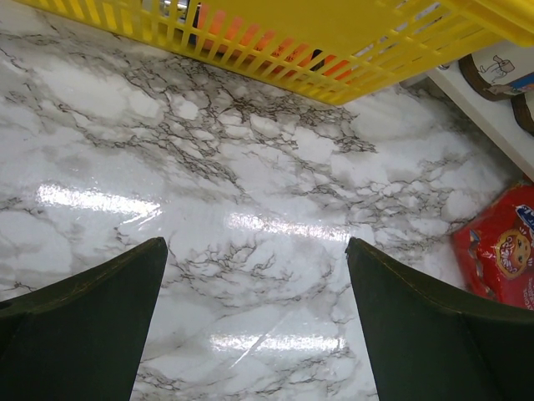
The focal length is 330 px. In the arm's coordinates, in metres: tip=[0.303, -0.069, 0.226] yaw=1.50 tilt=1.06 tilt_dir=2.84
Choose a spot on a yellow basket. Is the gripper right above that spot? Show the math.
Yellow basket: pixel (335, 52)
Going straight down, the gripper lands at: (187, 249)
Error right in the image ~ 0.107 m
Error up in the image ~ 0.175 m
Image right, in the arm's axes = (cos(yaw), sin(yaw)) = (cos(1.50), sin(1.50)) = (0.071, 0.997)
Image up, in the arm's axes = (-sin(yaw), cos(yaw)) = (-0.997, 0.071)
Move = error right * image right + error up * image up = 0.107 * (0.071, 0.997) + 0.175 * (-0.997, 0.071) = (-0.167, 0.119) m
Goal = tip + move = (0.303, -0.069) + (-0.167, 0.119) = (0.136, 0.050) m
Length of the move = sqrt((-0.167)**2 + 0.119**2) = 0.205 m
Lined up (within 0.02 m)? 0.205 >= 0.02, so no
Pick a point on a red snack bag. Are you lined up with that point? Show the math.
Red snack bag: pixel (494, 246)
Going straight down, the gripper lands at: (187, 249)
Error right in the image ~ 0.389 m
Error up in the image ~ 0.003 m
Image right, in the arm's axes = (cos(yaw), sin(yaw)) = (cos(1.50), sin(1.50)) = (0.071, 0.997)
Image up, in the arm's axes = (-sin(yaw), cos(yaw)) = (-0.997, 0.071)
Move = error right * image right + error up * image up = 0.389 * (0.071, 0.997) + 0.003 * (-0.997, 0.071) = (0.025, 0.388) m
Goal = tip + move = (0.303, -0.069) + (0.025, 0.388) = (0.328, 0.319) m
Length of the move = sqrt(0.025**2 + 0.388**2) = 0.389 m
Lined up (within 0.02 m)? 0.389 >= 0.02, so no
